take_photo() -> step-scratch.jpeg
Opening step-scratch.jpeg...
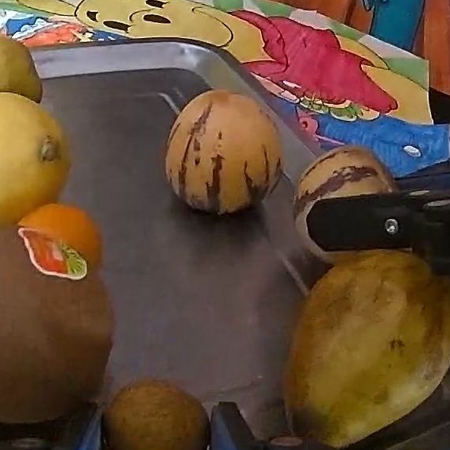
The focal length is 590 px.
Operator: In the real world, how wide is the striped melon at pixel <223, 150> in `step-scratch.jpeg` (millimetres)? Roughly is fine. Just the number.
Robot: 50
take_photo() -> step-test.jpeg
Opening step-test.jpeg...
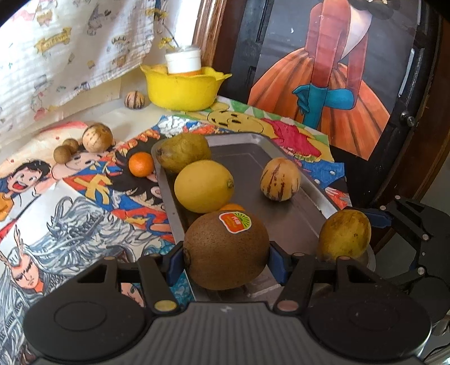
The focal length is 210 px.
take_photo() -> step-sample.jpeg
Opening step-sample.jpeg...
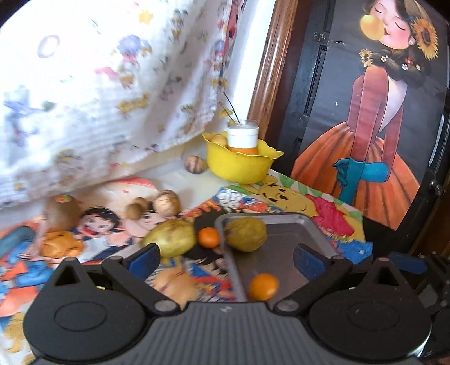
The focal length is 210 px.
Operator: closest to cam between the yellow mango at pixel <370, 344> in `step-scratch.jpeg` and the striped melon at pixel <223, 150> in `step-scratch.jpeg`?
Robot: yellow mango
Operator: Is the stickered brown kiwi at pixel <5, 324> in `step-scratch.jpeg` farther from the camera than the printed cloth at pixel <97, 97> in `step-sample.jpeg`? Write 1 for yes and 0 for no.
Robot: 0
